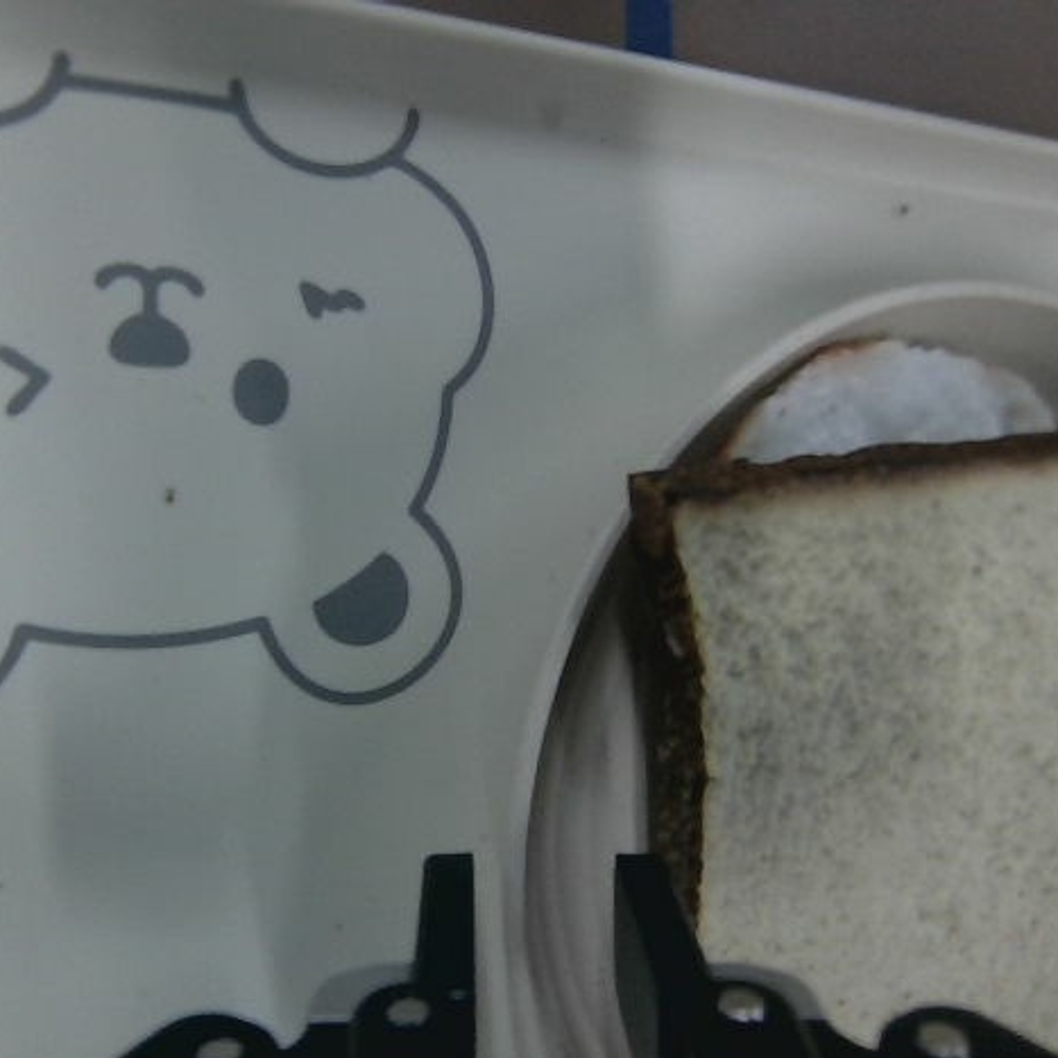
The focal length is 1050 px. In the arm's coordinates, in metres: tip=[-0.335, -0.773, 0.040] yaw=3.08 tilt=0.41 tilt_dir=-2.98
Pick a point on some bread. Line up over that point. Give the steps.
Bread: pixel (934, 773)
Spot straight below the gripper: (456, 859)
Gap right in the image: about 0.073 m
Gap up in the image: about 0.017 m
Image right, in the arm's axes = (cos(yaw), sin(yaw)) = (cos(3.08), sin(3.08)) = (-0.998, 0.062)
Image up, in the arm's axes = (-sin(yaw), cos(yaw)) = (-0.062, -0.998)
Move = gap right * image right + gap up * image up = 0.073 * (-0.998, 0.062) + 0.017 * (-0.062, -0.998) = (-0.074, -0.012) m
New position = tip + move = (-0.335, -0.773) + (-0.074, -0.012) = (-0.409, -0.785) m
Distance to move = sqrt((-0.074)^2 + (-0.012)^2) = 0.075 m
Already lined up (within 0.02 m)? 0.075 >= 0.02, so no
